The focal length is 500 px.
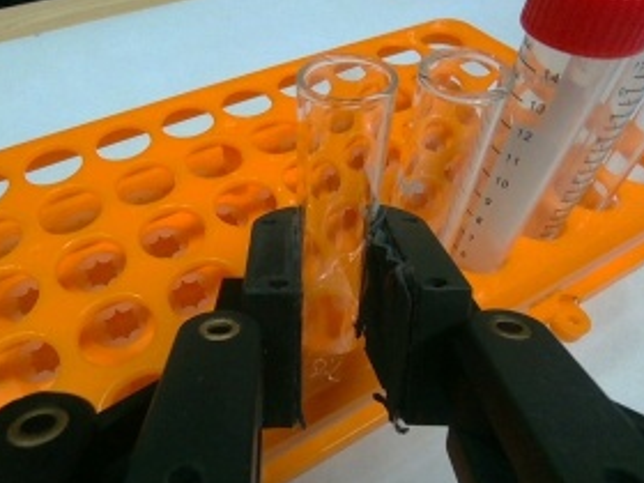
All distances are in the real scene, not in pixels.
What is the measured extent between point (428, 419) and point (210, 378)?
0.041 meters

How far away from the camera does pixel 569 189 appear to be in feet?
0.420

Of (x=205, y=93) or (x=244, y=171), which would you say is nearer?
(x=244, y=171)

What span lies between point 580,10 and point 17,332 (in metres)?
0.131

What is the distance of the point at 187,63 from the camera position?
0.278 metres

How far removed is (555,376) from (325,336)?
0.040 metres

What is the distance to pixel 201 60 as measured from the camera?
281mm

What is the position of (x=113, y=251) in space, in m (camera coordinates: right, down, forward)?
(-0.057, 0.003, 0.133)

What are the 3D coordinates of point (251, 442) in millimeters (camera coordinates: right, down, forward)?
(-8, 21, 53)

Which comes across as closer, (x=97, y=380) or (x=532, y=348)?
(x=532, y=348)

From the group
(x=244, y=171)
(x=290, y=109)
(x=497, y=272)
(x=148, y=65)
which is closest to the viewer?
(x=497, y=272)

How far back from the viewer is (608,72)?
86mm

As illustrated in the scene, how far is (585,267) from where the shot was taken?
0.468 ft

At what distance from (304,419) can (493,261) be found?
0.214ft

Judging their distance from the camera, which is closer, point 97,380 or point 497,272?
point 97,380

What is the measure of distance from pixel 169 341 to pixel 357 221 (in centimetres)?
5.9

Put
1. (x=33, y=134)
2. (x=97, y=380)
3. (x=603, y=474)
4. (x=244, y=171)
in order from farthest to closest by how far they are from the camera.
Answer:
1. (x=33, y=134)
2. (x=244, y=171)
3. (x=97, y=380)
4. (x=603, y=474)

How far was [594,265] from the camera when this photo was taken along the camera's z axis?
14.5 cm

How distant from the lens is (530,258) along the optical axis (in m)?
0.135

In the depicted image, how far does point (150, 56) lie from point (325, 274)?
24.8 centimetres

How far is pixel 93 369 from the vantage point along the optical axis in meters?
0.110

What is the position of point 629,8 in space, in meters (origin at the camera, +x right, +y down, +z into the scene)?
(0.046, -0.035, 0.077)

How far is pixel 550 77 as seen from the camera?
0.088 m
